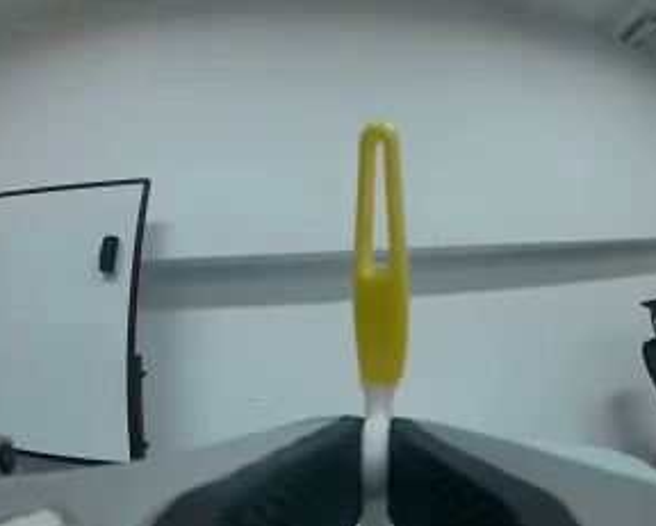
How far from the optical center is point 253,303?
1346mm

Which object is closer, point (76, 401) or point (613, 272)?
point (76, 401)

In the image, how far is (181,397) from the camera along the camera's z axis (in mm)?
1248

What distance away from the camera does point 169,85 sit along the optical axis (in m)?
1.43

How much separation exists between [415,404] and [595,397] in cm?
88.9

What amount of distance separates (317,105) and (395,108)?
0.34 meters

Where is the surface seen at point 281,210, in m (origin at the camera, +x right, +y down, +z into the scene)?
(-0.176, -0.194, 1.274)

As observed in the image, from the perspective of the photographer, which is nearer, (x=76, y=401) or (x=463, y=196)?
(x=76, y=401)

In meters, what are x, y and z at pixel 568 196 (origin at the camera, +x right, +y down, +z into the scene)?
(1.108, -0.302, 1.341)

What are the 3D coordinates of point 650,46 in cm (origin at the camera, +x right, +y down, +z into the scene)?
(252.2, -173.3, 172.1)

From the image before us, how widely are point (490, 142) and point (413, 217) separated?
1.870 feet

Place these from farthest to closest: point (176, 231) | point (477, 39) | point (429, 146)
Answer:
point (477, 39)
point (429, 146)
point (176, 231)

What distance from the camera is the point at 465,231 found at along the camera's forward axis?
1278 mm

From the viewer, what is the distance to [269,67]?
1.47m

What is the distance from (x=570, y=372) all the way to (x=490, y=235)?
75.2cm

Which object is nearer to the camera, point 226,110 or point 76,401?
point 76,401

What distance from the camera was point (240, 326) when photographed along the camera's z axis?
1.32 meters

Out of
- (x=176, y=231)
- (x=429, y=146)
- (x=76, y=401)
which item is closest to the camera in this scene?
(x=76, y=401)

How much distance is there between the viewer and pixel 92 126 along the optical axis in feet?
4.48

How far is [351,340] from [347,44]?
1.40m

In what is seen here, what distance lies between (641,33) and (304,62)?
2564 millimetres

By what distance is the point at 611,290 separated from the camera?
139.8 cm

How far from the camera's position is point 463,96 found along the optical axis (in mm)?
1467
